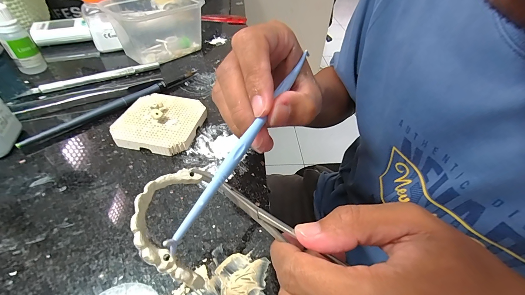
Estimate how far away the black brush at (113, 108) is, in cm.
24.0
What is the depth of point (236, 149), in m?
0.14
